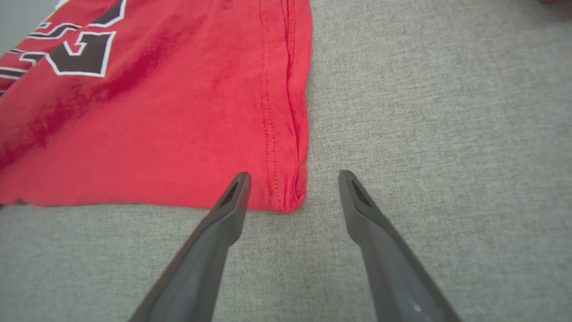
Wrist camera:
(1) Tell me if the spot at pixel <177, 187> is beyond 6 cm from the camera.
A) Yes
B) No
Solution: A
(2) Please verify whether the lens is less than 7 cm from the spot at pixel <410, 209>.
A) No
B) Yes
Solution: A
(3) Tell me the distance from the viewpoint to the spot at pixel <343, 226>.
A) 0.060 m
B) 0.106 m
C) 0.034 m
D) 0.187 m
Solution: B
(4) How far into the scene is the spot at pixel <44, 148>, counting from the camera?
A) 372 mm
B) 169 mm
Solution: B
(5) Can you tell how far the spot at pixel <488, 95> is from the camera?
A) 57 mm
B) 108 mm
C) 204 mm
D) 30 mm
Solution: B
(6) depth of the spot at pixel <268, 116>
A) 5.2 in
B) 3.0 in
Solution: A
